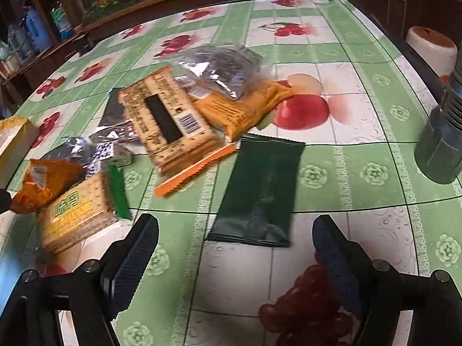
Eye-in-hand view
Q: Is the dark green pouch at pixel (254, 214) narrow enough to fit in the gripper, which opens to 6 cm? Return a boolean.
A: True
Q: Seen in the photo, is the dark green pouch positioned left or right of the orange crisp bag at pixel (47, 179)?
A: Right
